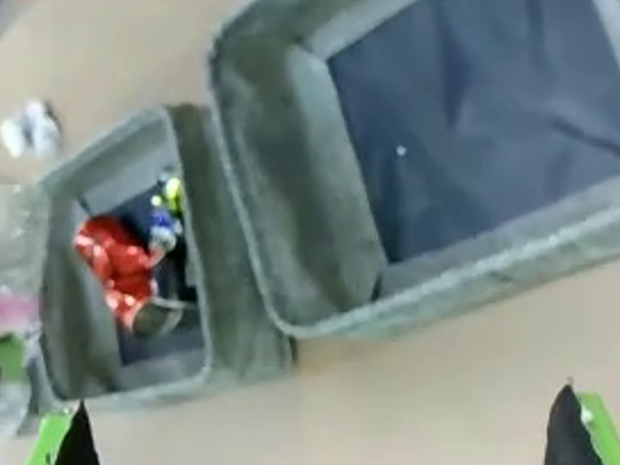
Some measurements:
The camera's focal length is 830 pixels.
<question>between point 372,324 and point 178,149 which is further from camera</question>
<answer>point 178,149</answer>
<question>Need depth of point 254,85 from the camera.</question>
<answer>588 mm</answer>
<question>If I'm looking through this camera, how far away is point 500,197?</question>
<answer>507 mm</answer>
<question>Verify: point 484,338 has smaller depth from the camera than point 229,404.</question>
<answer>yes</answer>
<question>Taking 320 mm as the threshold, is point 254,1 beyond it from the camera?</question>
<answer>yes</answer>
